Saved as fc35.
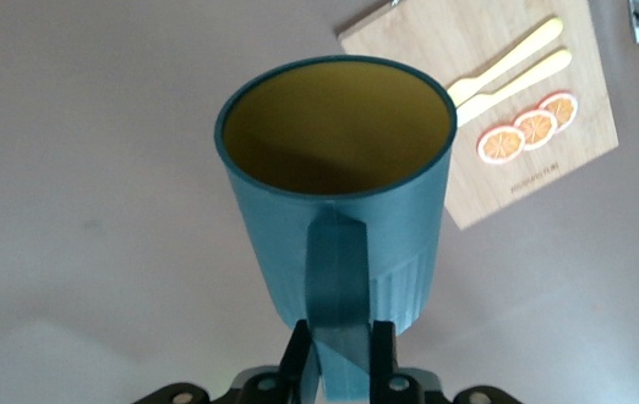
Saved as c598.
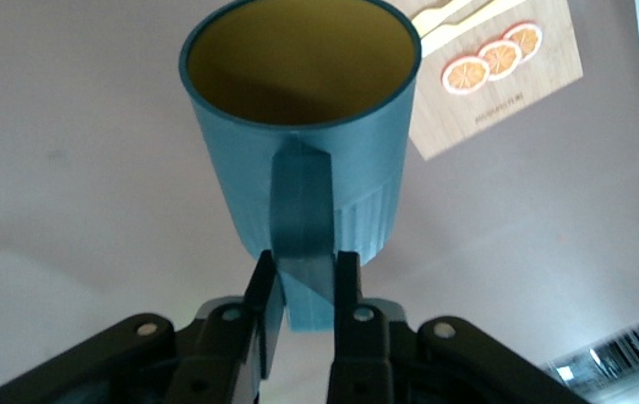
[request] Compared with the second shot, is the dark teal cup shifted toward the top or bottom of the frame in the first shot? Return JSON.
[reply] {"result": "bottom"}
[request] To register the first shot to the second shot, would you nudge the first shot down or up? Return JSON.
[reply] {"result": "up"}
